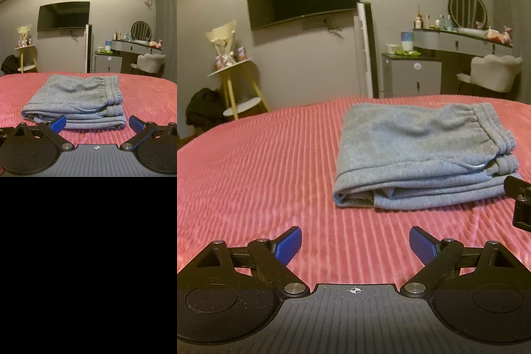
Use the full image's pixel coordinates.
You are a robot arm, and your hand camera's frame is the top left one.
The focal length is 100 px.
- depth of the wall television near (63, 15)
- 156 cm
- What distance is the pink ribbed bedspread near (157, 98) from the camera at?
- 44 cm
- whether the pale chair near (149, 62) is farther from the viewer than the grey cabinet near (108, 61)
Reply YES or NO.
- NO
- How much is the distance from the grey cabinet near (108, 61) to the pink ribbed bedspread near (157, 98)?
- 125 cm
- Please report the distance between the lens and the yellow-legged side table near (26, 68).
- 178 cm
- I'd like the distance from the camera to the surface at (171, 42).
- 124 cm
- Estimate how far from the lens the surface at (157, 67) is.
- 137 cm
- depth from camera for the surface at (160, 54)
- 156 cm
